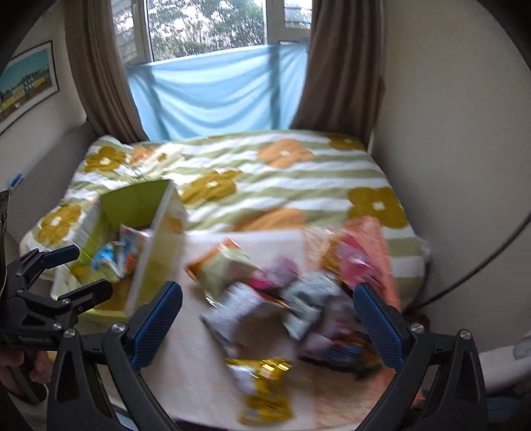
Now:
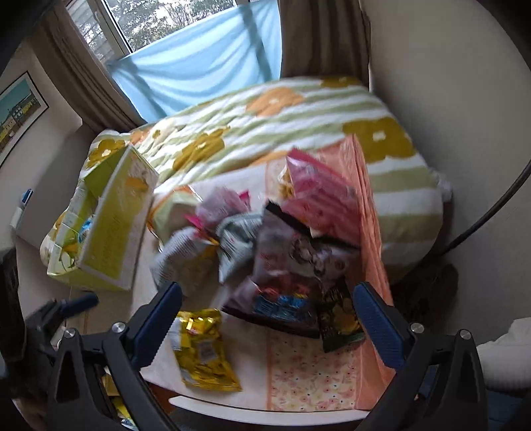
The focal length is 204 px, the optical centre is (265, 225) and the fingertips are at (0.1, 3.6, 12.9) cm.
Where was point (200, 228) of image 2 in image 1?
[259, 289]
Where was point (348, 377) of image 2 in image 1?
[373, 396]
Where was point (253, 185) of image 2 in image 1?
[295, 251]
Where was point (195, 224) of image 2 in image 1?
[257, 285]
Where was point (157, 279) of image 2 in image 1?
[226, 334]
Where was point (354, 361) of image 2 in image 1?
[376, 385]
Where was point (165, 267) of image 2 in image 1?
[237, 324]
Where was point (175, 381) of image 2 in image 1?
[226, 419]
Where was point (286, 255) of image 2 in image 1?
[350, 318]
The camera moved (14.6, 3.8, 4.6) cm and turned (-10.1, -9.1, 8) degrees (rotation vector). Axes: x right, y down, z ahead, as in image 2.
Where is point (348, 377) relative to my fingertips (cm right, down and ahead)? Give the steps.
In image 1: (373, 396)
Lens distortion: too large to triangulate
Depth by eye ≈ 17.2 cm
Right of the camera ≈ 9.6 cm
Down from the camera ≈ 17.7 cm
Offset = (right, down, depth) - fingertips = (9.6, 17.7, 17.2) - (0.1, 3.6, 12.9) = (9.5, 14.1, 4.3) cm
Between the fingers? no
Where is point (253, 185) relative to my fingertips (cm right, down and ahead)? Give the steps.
In image 1: (295, 251)
Lens distortion: small
Corrected for the turn = (295, 251) rotated by (10.1, 9.1, -8) degrees = (330, 208)
Disparity in x = 330 - 253 = 77 px
Pixels from centre = 330 - 265 = 65 px
Depth = (focal length * move right - pixels from centre * move ahead) / disparity = (204 * 14.6 - 65 * 4.6) / 77 = (2978.4 - 299) / 77 = 2679.4 / 77 = 34.8 cm
Right of the camera = (x - centre x) * depth / focal length = (253 - 265) * 34.8 / 204 = -2.0 cm
Down from the camera = (y - centre y) * depth / focal length = (185 - 225) * 34.8 / 204 = -6.8 cm
Offset = (right, down, depth) - fingertips = (-2.0, -6.8, 34.8) - (0.1, 3.6, 12.9) = (-2.1, -10.4, 21.9) cm
Between the fingers? no
